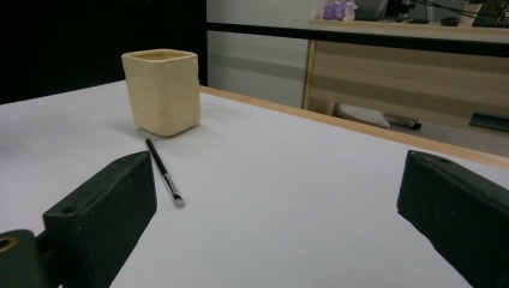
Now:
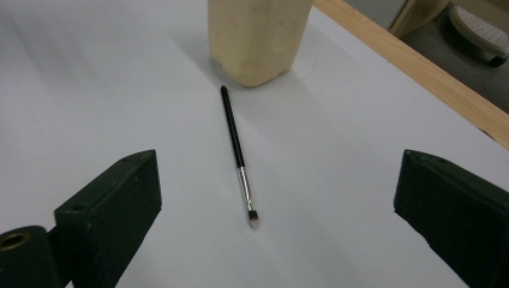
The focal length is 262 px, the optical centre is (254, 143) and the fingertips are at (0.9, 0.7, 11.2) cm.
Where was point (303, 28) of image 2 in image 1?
[197, 89]
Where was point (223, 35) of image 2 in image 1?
[141, 101]
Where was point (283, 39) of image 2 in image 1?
[184, 94]
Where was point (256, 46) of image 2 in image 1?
[163, 97]
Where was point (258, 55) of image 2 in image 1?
[167, 105]
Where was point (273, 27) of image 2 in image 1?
[171, 83]
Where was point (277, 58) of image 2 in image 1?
[185, 110]
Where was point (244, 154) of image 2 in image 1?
[167, 168]
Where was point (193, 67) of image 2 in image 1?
[121, 135]
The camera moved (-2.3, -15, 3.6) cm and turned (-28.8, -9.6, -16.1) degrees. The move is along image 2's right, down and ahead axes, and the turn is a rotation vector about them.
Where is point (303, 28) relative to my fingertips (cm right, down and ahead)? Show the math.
Match in image 1: (197, 89)
Lens distortion: small
With the camera's turn undone = (197, 89) rotated by (28.8, 9.6, 16.1) degrees = (276, -88)
Disparity in y = -88 - 28 = -116 px
Pixels from centre = -88 - 143 = -231 px
Depth = (focal length * move down - pixels from centre * move ahead) / disparity = (262 * (-15) - (-231) * 3.6) / (-116) = (-3930 - (-831.6)) / (-116) = -3098.4 / (-116) = 26.7 cm
Right of the camera: about 5.0 cm
Down from the camera: about -11.9 cm
Offset = (right, down, depth) - fingertips = (5.0, -11.9, 26.7) - (0.9, 0.7, 11.2) = (4.1, -12.6, 15.5) cm
Would closing now pinch that exact spot? no
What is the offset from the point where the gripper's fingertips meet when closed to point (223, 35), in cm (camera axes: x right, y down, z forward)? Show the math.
Match in image 1: (141, 101)
Lens distortion: small
With the camera's turn undone = (141, 101) rotated by (28.8, 9.6, 16.1) degrees = (207, -85)
Disparity in y = -85 - 35 = -120 px
Pixels from centre = -85 - 143 = -228 px
Depth = (focal length * move down - pixels from centre * move ahead) / disparity = (262 * (-15) - (-228) * 3.6) / (-120) = (-3930 - (-820.8)) / (-120) = -3109.2 / (-120) = 25.9 cm
Right of the camera = (x - centre x) * depth / focal length = (223 - 254) * 25.9 / 262 = -3.1 cm
Down from the camera = (y - centre y) * depth / focal length = (35 - 143) * 25.9 / 262 = -10.7 cm
Offset = (right, down, depth) - fingertips = (-3.1, -10.7, 25.9) - (0.9, 0.7, 11.2) = (-4.0, -11.4, 14.7) cm
Would closing now pinch that exact spot? no
